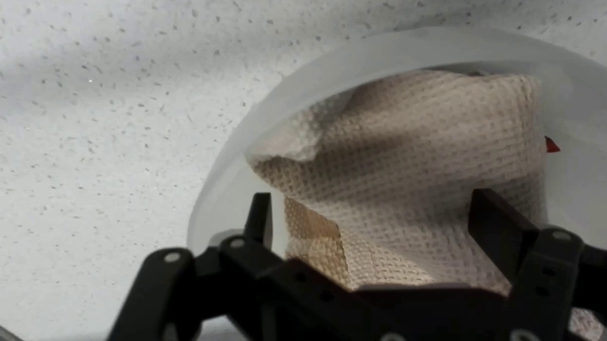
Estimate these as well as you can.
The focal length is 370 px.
depth of point 59,279:
308 mm.
the beige woven cloth located at 419,152 to point 122,162 dist:
174 mm.
sensor-to-beige woven cloth located at 419,152 distance:
157 mm.
farther target (point 217,31, point 166,154):
Point 166,154.
farther from viewpoint point 319,274 vs point 267,233:
Point 267,233.
point 122,162 camera range:
226 mm.
real distance point 267,233 to point 166,154:
114 mm.
point 102,86 observed depth:
194 mm.
